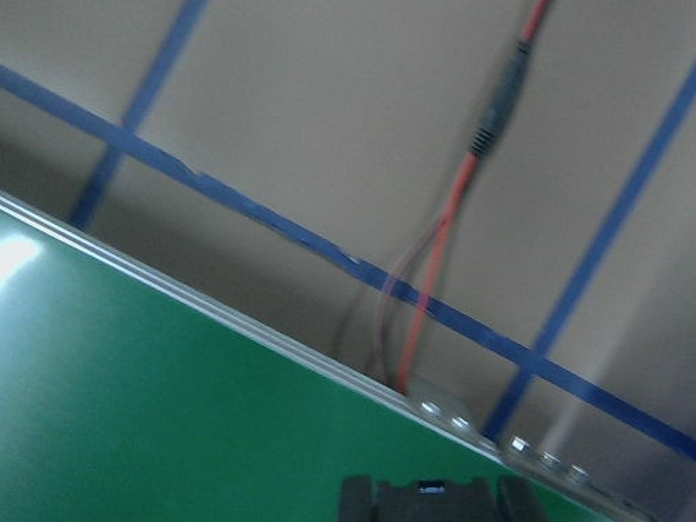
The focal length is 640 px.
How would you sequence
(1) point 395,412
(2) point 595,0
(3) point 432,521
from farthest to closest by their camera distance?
1. (2) point 595,0
2. (1) point 395,412
3. (3) point 432,521

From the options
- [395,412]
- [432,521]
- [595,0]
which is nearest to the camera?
[432,521]

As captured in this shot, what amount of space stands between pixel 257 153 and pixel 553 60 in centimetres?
15.2

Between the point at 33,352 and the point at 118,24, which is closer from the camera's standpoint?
the point at 33,352

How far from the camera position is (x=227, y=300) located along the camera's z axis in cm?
32.3

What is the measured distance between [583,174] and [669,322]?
0.088 m

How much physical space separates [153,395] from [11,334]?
0.196 ft

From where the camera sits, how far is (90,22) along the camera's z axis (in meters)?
0.319

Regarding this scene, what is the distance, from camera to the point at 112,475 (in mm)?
259

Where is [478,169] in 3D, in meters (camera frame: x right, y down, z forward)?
(0.065, -0.045, 0.313)

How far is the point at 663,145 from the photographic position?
0.308m

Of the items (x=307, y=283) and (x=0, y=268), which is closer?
(x=0, y=268)

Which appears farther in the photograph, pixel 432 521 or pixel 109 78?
pixel 109 78

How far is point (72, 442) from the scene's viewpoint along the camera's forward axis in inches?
10.21

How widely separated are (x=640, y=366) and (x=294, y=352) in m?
0.180

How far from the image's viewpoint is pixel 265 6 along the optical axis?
12.37 inches

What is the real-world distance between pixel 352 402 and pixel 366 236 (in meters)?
0.094

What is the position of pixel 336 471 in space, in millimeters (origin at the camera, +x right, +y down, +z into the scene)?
(-5, 85, 257)

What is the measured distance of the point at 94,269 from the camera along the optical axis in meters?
0.255

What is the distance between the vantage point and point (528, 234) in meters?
0.314

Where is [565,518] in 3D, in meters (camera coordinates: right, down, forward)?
(0.089, 0.106, 0.254)

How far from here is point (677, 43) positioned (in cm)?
30.5

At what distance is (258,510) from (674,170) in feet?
0.825
